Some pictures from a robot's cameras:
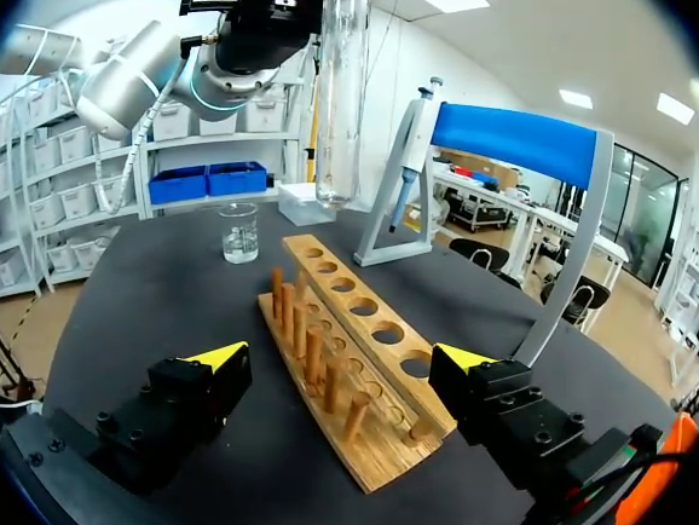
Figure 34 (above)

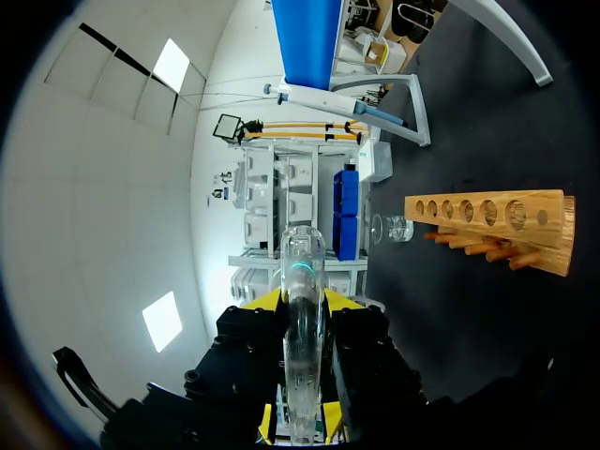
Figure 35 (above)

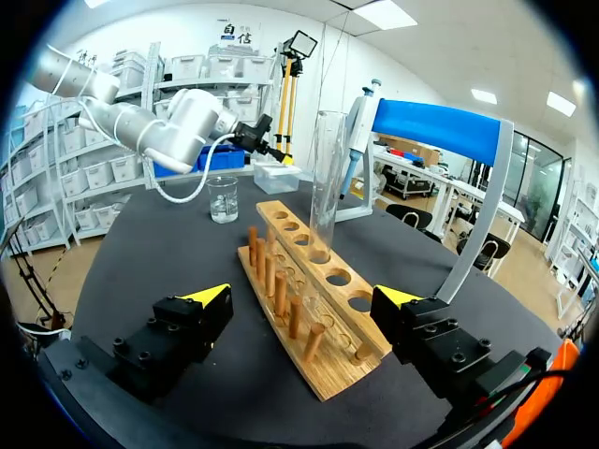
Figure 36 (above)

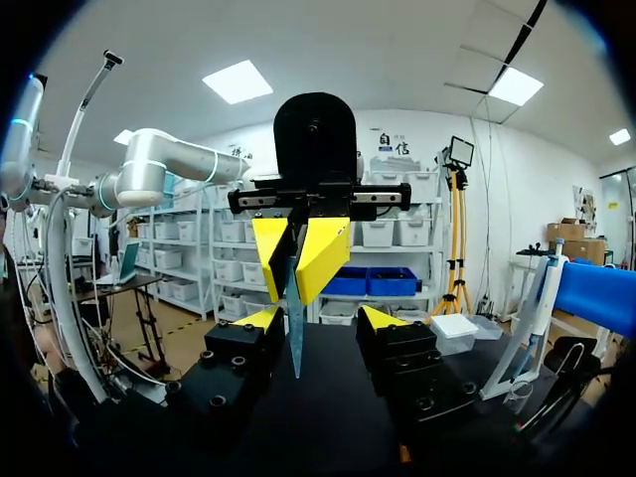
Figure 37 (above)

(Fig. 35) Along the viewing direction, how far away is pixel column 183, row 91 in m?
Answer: That's 1.838 m.
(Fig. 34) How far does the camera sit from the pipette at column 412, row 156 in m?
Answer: Its depth is about 0.299 m.
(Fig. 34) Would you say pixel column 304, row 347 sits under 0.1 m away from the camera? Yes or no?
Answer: No
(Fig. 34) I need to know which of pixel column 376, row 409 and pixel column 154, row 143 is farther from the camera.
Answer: pixel column 154, row 143
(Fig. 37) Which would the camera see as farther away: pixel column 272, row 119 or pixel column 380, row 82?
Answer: Pixel column 272, row 119.
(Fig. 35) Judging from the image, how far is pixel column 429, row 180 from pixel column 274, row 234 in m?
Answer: About 1.883 m apart.
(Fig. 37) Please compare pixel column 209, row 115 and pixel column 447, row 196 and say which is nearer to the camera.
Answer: Pixel column 447, row 196, by the look of it.
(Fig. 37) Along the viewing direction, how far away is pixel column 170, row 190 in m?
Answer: It's 2.866 m away.
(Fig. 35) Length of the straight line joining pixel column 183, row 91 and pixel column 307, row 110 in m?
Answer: I'd say 1.710 m.
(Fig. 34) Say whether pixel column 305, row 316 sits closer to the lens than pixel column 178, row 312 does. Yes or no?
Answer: Yes
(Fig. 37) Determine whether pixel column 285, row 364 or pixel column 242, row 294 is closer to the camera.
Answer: Pixel column 285, row 364, I think.
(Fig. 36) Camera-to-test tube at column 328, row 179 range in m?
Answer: Somewhere near 0.143 m.
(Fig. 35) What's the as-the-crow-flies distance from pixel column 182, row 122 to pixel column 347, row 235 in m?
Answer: Roughly 2.444 m in a straight line.
